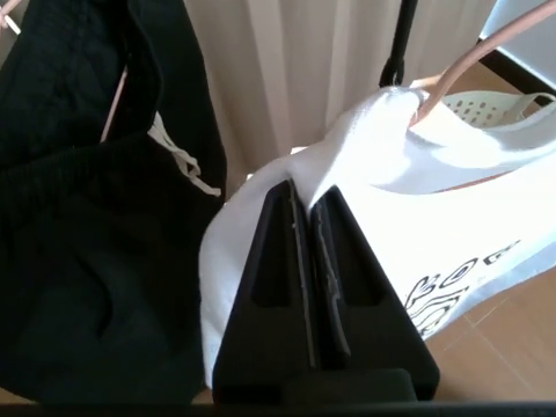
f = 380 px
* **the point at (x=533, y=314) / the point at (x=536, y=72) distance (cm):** 99.2
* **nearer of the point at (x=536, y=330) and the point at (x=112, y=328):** point at (x=112, y=328)
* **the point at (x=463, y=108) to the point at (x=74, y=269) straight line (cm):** 127.2
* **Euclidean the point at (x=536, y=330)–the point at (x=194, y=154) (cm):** 119.3
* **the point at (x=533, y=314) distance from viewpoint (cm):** 115.9
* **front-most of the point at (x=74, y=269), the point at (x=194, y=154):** point at (x=74, y=269)
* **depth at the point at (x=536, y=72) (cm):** 153.2
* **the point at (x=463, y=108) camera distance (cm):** 123.8
